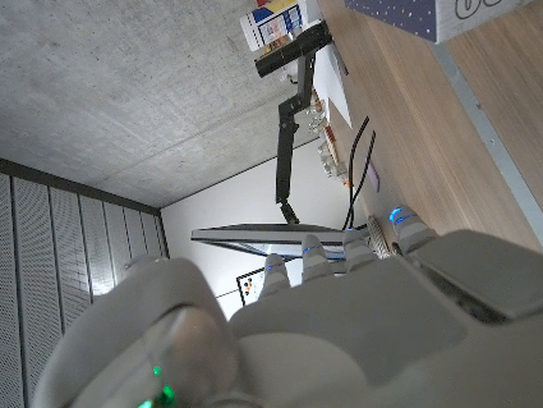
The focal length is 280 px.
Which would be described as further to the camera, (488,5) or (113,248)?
(113,248)

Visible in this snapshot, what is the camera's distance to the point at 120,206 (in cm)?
217.8

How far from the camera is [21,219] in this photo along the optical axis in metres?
1.427

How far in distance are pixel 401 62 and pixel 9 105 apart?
1.571 m

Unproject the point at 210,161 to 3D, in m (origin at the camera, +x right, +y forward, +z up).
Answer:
(-0.481, 2.184, 0.300)

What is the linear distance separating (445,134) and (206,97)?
1.426 metres

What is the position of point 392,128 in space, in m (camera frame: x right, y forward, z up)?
(0.181, 0.435, 0.104)

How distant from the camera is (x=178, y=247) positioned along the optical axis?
8.362 feet

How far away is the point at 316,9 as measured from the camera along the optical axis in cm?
66.0

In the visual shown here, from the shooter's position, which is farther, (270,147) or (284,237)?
(270,147)

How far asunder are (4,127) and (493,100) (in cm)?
179.1

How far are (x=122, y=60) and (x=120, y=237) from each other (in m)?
1.287

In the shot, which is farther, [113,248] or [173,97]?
[113,248]

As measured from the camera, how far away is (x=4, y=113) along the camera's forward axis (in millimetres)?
1216

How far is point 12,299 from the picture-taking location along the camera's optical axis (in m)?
1.263

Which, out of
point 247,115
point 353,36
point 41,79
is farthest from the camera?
point 247,115

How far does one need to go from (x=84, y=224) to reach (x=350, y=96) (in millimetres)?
1829

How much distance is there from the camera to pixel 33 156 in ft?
4.978

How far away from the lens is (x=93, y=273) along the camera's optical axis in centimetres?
173.8

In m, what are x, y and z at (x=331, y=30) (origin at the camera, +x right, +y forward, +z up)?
(0.119, 0.576, 0.319)

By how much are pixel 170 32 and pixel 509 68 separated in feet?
4.031

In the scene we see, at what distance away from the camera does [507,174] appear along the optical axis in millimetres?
221

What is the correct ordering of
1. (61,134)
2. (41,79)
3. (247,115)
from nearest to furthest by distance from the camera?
(41,79) < (61,134) < (247,115)
